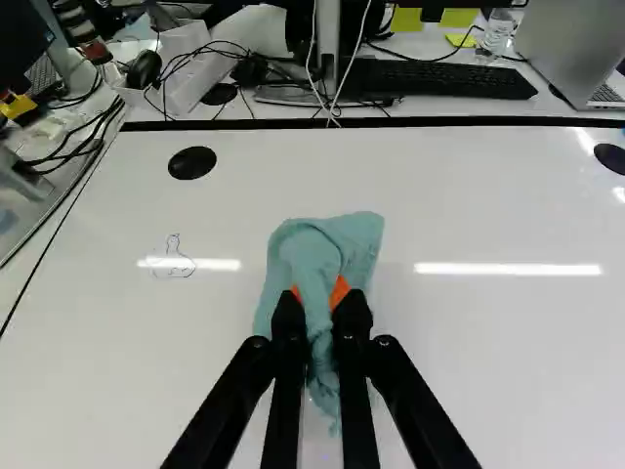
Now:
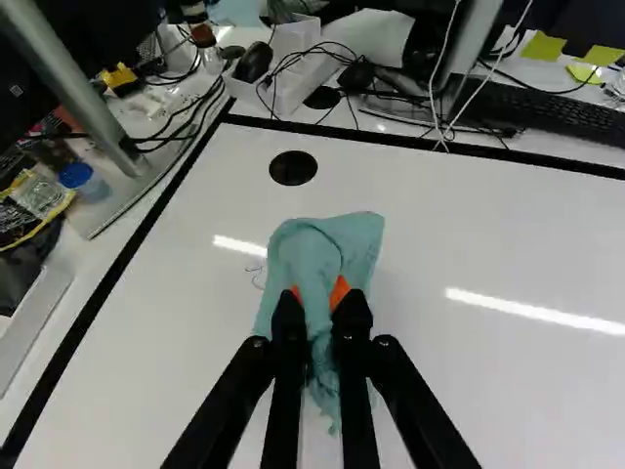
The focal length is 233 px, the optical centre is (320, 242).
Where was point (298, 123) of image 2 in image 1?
[194, 121]
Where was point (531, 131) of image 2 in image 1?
[409, 97]
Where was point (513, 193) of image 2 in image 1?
[394, 153]
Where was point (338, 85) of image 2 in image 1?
[233, 80]
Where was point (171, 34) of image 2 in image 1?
[72, 57]
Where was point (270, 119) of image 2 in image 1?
[166, 121]
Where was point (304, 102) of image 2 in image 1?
[201, 100]
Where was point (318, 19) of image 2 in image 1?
[203, 21]
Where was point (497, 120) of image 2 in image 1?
[377, 92]
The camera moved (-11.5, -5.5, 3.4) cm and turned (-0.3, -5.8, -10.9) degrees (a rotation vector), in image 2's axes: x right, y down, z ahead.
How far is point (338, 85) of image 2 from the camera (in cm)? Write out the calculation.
Match in image 1: (233, 80)
Lens distortion: small
With the camera's turn undone = (233, 80) rotated by (0.3, 5.8, 10.9) degrees = (290, 71)
Disparity in x = 290 - 338 = -48 px
Pixels from centre = 290 - 320 = -30 px
Depth = (focal length × move right - pixels from centre × move ahead) / disparity = (233 × (-11.5) - (-30) × 3.4) / (-48) = (-2679.5 - (-102)) / (-48) = -2577.5 / (-48) = 53.7 cm
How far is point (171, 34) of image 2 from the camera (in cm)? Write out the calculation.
Match in image 1: (72, 57)
Lens distortion: too large to triangulate
Depth ≈ 69.1 cm
